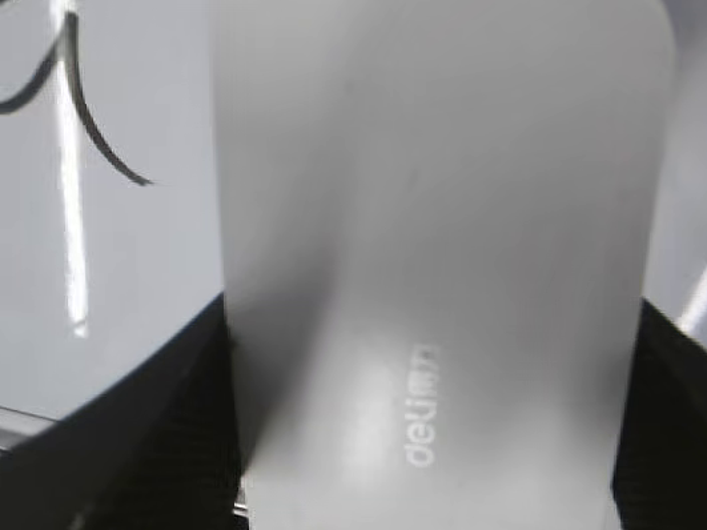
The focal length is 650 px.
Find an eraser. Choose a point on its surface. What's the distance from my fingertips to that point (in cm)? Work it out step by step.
Where the fingertips would meet: pixel (422, 323), depth: about 12.1 cm
Eraser: pixel (440, 225), depth: about 9.5 cm
Ahead = object depth - fingertip depth = 9.5 - 12.1 = -2.6 cm
Right of the fingertips: about 0.3 cm
Down from the fingertips: about -2.0 cm
Total distance = sqrt(ahead^2 + right^2 + down^2) = sqrt((-2.6)^2 + 0.3^2 + (-2.0)^2) = 3.3 cm
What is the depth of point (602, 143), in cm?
9.1
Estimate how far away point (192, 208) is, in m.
0.181
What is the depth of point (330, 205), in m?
0.095
